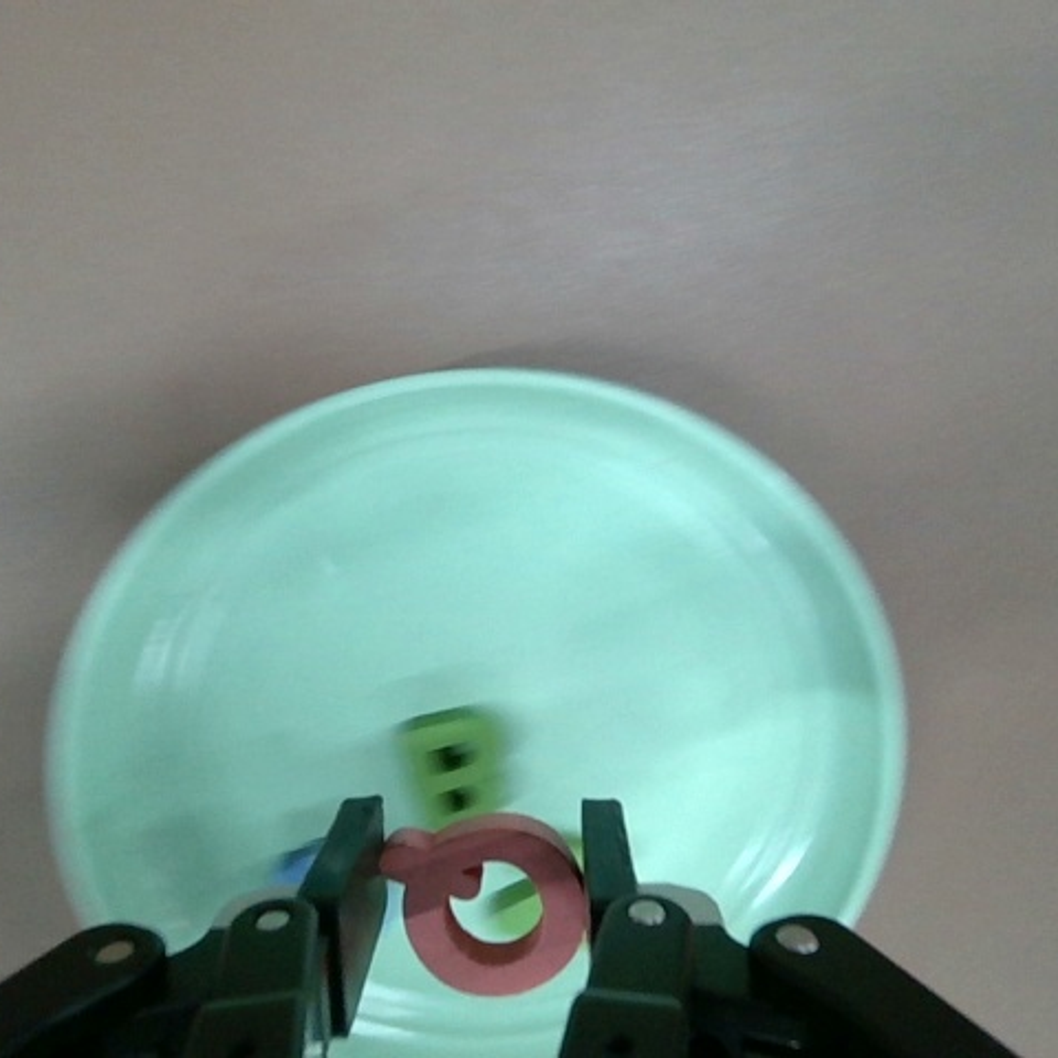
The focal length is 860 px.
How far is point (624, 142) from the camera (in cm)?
19.3
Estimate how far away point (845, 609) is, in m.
0.195
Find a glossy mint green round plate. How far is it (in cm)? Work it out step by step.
Pixel: (554, 552)
Endpoints: (65, 662), (891, 650)
Apparent size = sqrt((891 - 65)^2 + (662 - 650)^2) = 826 px
Actual size: about 18.3 cm
Depth = focal length * actual size / apparent size = 860 * 18.3 / 826 = 19.1 cm
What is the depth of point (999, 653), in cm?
22.6
